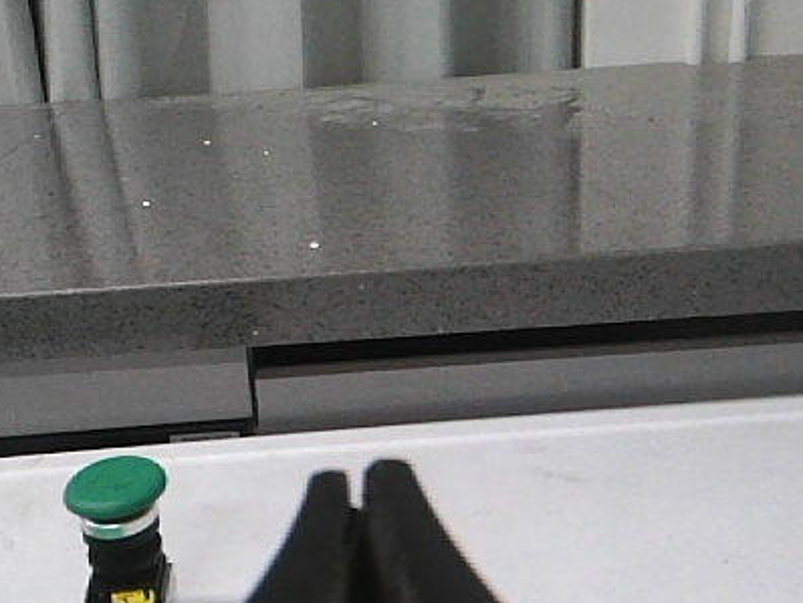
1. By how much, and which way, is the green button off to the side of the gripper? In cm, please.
Left: 9.3 centimeters
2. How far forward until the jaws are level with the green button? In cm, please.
22.7 centimeters
